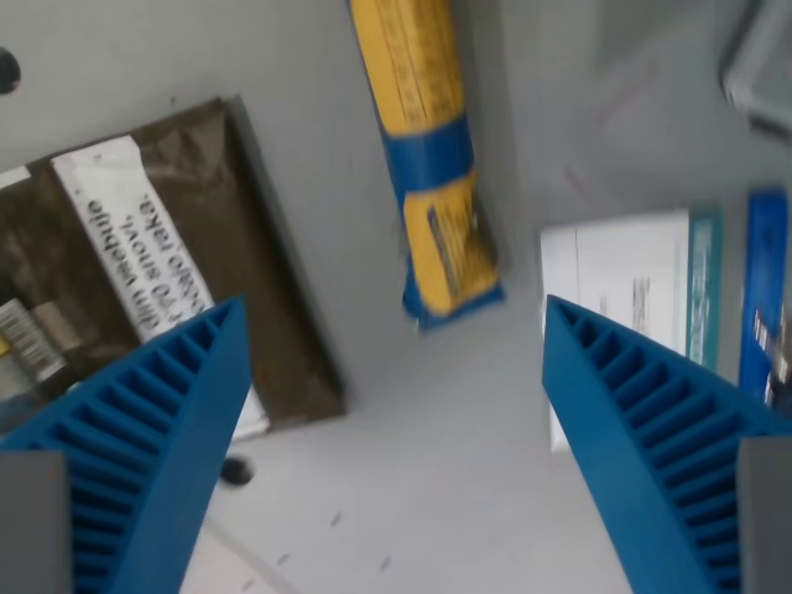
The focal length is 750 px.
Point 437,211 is 33 millimetres above the work surface.
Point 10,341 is 26 millimetres above the work surface.
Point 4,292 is 19 millimetres above the work surface.
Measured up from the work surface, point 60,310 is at 15 millimetres.
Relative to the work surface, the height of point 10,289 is 18 millimetres.
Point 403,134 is 31 millimetres above the work surface.
